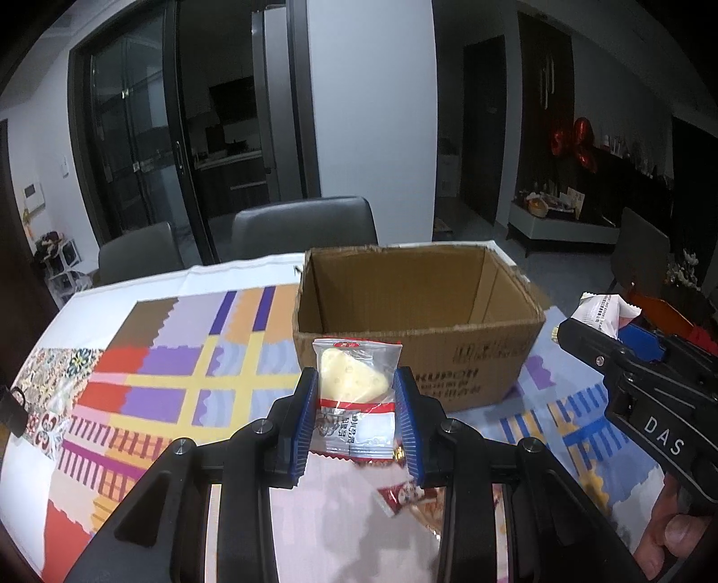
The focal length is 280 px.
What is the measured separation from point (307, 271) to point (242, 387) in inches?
7.50

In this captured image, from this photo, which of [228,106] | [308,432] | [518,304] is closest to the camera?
[308,432]

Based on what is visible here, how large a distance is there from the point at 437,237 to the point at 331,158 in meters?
0.96

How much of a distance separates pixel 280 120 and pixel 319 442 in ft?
4.92

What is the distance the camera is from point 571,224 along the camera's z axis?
1802mm

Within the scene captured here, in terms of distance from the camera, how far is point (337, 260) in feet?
1.07

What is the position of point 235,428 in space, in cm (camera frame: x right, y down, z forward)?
(-15.0, 15.5, 29.9)

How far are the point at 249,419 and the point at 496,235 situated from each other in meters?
2.68

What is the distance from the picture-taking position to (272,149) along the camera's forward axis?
1316 mm

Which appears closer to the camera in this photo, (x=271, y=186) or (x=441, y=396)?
(x=441, y=396)

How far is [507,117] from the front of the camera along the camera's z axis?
1.82 metres

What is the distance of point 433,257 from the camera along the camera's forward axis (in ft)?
1.07

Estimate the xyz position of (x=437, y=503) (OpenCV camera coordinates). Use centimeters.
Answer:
(8.0, 19.4, 20.9)

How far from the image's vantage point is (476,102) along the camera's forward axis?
2.29 meters

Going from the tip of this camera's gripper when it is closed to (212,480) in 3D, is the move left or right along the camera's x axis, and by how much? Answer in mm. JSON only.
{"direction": "left", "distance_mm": 41}

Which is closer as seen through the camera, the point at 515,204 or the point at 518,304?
the point at 518,304

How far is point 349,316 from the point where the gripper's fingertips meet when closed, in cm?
25.5

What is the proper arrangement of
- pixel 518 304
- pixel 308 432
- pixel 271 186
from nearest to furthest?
pixel 308 432 → pixel 518 304 → pixel 271 186

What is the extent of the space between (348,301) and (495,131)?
2.86 meters

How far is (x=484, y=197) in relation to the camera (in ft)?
8.75

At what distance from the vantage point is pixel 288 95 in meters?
1.03

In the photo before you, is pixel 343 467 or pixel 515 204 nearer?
pixel 343 467

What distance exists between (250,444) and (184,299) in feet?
1.92

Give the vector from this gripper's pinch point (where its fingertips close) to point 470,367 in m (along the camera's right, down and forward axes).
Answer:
(0.109, 0.024, 0.109)

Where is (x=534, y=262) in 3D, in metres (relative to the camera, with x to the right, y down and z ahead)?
(1.510, -0.356, 1.957)

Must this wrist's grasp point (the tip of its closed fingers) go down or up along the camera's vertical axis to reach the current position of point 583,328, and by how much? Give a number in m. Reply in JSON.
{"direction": "up", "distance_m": 0.022}

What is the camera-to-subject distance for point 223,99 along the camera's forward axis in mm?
2361
